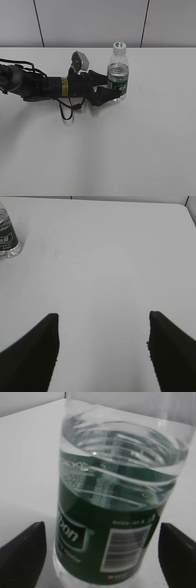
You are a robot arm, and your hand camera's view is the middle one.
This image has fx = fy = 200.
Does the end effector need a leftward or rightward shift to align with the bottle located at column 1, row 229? Left!
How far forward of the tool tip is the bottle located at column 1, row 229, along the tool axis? 343 millimetres forward.
